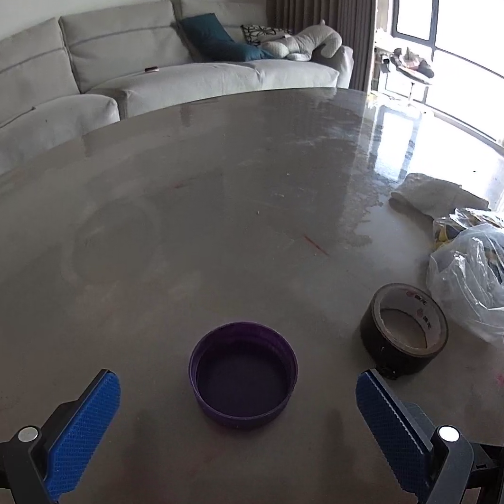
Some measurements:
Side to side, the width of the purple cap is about 1.8 inches.
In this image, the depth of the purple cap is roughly 5.2 inches.
